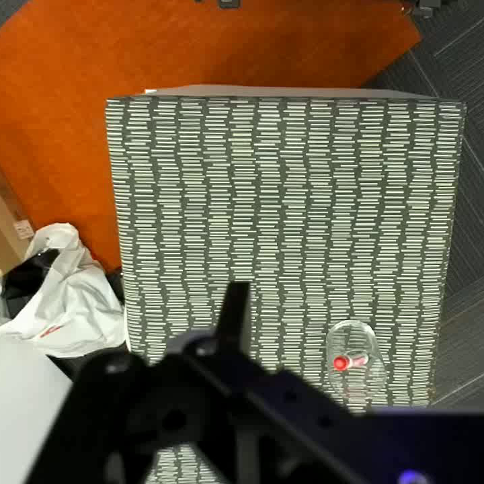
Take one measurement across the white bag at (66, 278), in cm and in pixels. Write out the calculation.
True span ≈ 33.1 cm
Edges: (46, 354), (78, 236)
Span in the image = √((78 - 46)² + (354 - 236)²) = 122 px
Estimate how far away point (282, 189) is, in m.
0.679
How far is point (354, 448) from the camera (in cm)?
7.6
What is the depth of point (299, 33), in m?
1.147
